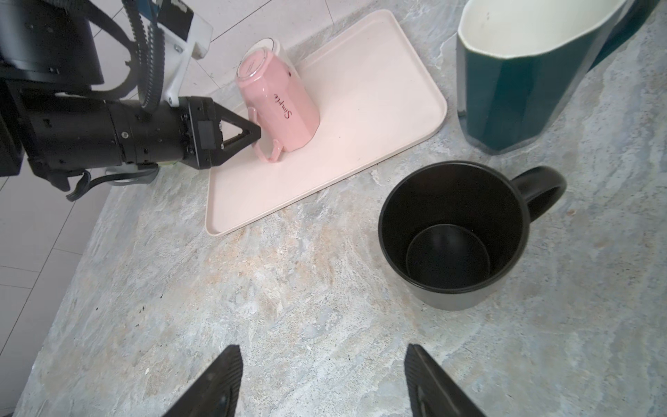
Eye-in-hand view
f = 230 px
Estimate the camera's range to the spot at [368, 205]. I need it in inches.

I'd say 11 inches.

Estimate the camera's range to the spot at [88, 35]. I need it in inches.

I'd say 8 inches.

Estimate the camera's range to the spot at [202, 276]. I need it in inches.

I'd say 15 inches.

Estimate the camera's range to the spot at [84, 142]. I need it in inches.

I'd say 8 inches.

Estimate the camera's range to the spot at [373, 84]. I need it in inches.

I'd say 14 inches.

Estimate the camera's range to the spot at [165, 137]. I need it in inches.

I'd say 10 inches.

